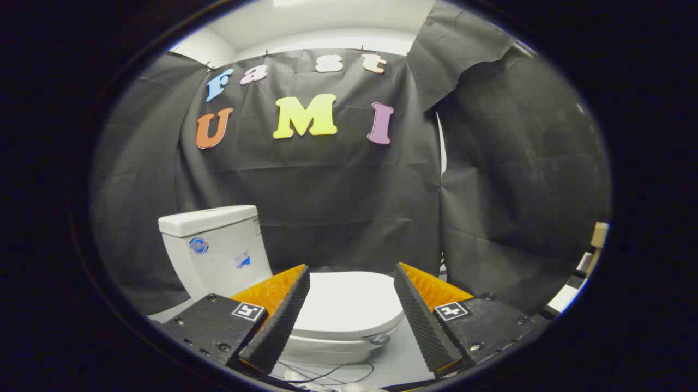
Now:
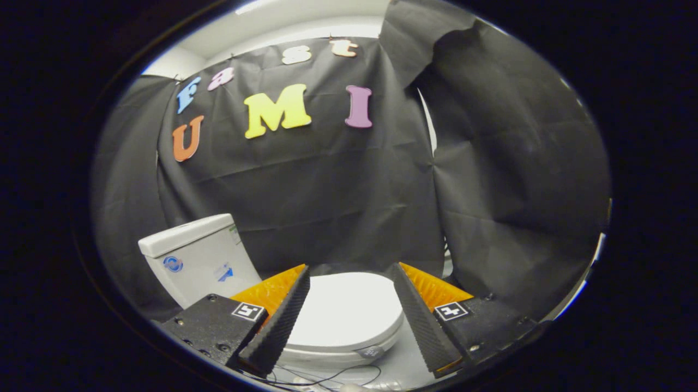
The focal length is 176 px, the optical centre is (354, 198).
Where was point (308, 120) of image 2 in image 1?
[334, 130]
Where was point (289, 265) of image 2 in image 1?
[291, 265]
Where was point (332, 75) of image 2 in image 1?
[360, 90]
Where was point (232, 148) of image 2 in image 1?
[257, 145]
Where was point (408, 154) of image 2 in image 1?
[419, 174]
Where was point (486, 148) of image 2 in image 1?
[490, 175]
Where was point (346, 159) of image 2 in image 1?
[363, 171]
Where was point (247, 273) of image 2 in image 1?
[261, 264]
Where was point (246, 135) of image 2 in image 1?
[274, 135]
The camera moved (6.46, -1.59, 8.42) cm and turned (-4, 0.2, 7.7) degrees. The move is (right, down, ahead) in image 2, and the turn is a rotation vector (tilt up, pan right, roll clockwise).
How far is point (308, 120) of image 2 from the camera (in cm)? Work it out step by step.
In image 1: (334, 130)
Lens distortion: too large to triangulate
Estimated depth ≈ 86.6 cm
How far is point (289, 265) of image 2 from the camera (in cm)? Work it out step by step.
In image 1: (291, 265)
Lens distortion: too large to triangulate
Estimated depth ≈ 101.1 cm
